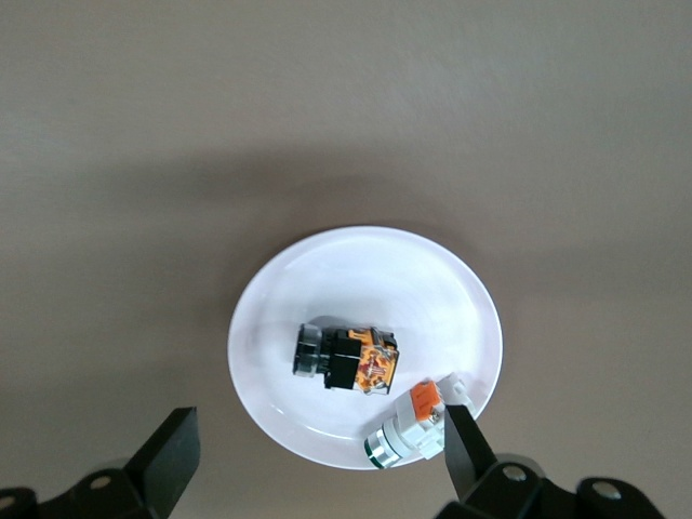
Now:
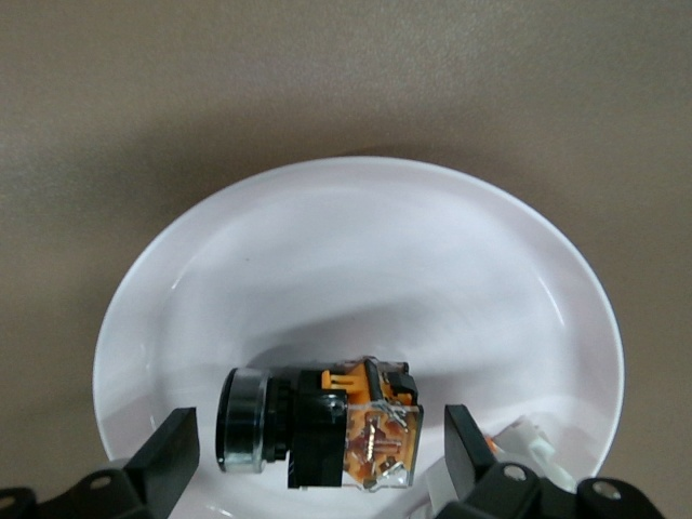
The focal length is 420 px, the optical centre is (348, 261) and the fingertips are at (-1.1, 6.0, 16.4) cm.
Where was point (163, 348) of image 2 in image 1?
[265, 309]
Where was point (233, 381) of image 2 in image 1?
[303, 329]
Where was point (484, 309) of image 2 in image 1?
[436, 308]
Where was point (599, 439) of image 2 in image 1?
[489, 385]
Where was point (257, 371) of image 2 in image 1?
[316, 326]
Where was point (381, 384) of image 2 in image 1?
[379, 340]
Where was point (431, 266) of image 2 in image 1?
[410, 281]
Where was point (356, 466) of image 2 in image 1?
[361, 379]
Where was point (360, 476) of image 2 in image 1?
[363, 385]
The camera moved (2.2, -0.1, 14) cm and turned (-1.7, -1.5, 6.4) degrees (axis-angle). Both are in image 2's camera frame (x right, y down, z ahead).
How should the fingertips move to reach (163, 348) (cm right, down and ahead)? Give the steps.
Match in image 1: (265, 309)
Lens distortion: small
Without the rotation = (265, 309) rotated by (1.7, 1.5, -6.4) degrees = (282, 305)
Parallax in x = 282 − 163 = 119 px
Pixels from centre = 282 − 348 = -66 px
Depth = (focal length × move right − pixels from centre × move ahead) ÷ parallax = (420 × 2.2 − (-66) × 14) ÷ 119 = (924 − (-924)) ÷ 119 = 1848 ÷ 119 = 15.5 cm
Right of the camera = (x − centre x) × depth ÷ focal length = (163 − 348) × 15.5 ÷ 420 = -6.8 cm
Down from the camera = (y − centre y) × depth ÷ focal length = (348 − 261) × 15.5 ÷ 420 = 3.2 cm
From the fingertips = (right, down, depth) − fingertips = (-6.8, 3.2, 15.5) − (-1.1, 6.0, 16.4) = (-5.7, -2.8, -0.9) cm
Between the fingers? no
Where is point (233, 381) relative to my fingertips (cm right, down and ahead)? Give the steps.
Match in image 1: (303, 329)
Lens distortion: small
Without the rotation = (303, 329) rotated by (1.7, 1.5, -6.4) degrees = (321, 320)
Parallax in x = 321 − 233 = 88 px
Pixels from centre = 321 − 348 = -27 px
Depth = (focal length × move right − pixels from centre × move ahead) ÷ parallax = (420 × 2.2 − (-27) × 14) ÷ 88 = (924 − (-378)) ÷ 88 = 1302 ÷ 88 = 14.8 cm
Right of the camera = (x − centre x) × depth ÷ focal length = (233 − 348) × 14.8 ÷ 420 = -4.1 cm
Down from the camera = (y − centre y) × depth ÷ focal length = (381 − 261) × 14.8 ÷ 420 = 4.2 cm
From the fingertips = (right, down, depth) − fingertips = (-4.1, 4.2, 14.8) − (-1.1, 6.0, 16.4) = (-3.0, -1.8, -1.6) cm
Between the fingers? no
